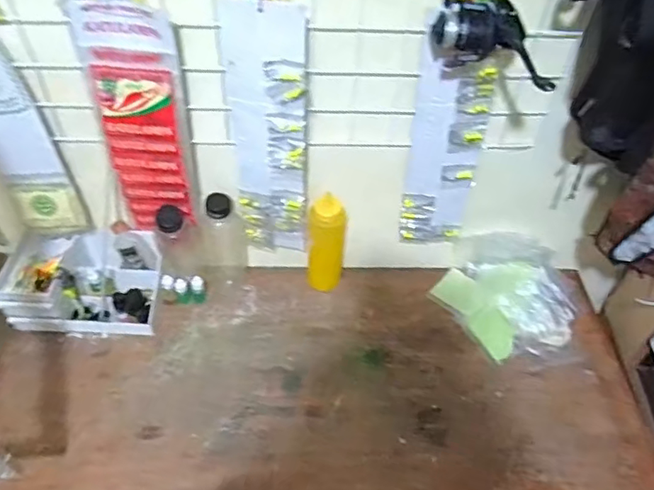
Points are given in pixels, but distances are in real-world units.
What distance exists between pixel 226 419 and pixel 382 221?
40.1 cm

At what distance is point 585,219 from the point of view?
0.903 meters

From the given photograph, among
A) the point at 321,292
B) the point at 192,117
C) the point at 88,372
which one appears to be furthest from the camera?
the point at 321,292

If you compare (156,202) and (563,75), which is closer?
(563,75)

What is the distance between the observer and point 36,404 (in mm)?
782

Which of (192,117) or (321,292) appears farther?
(321,292)

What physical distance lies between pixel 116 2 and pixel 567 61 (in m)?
0.553

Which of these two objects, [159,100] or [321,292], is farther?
[321,292]

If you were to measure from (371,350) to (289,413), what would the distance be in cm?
16.7

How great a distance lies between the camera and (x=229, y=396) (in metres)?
0.807

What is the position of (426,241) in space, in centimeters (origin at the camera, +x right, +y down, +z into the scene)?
(17.3, -0.7, 93.9)

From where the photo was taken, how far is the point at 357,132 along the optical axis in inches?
30.15

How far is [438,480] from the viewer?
751 mm

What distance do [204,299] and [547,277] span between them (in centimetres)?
58.0

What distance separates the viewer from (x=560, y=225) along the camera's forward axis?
2.986ft

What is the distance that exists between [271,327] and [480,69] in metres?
0.502

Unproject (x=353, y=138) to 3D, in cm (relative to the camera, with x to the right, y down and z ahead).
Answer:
(3.7, -15.2, 76.9)

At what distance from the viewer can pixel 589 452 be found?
784 mm

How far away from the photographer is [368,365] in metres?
0.856

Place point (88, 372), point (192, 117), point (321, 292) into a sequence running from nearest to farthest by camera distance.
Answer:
point (192, 117), point (88, 372), point (321, 292)

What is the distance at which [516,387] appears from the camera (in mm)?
848

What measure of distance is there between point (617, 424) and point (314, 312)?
1.627ft

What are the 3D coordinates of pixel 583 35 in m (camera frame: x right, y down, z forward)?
(0.316, -0.258, 0.663)
